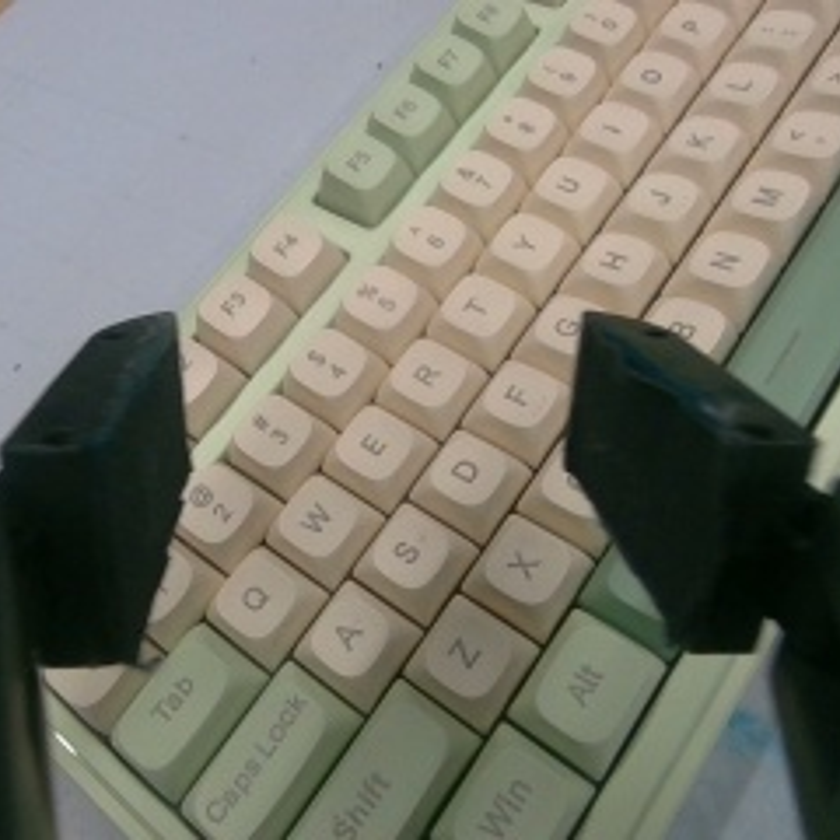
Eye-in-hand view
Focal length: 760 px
(1) what is distance of the letter keys to the camera
(A) 16.0 cm
(B) 8.6 cm
(C) 4.6 cm
Solution: A
(2) Not the length, the width: how wide is one of the letter keys (cm)?
Solution: 1.7 cm
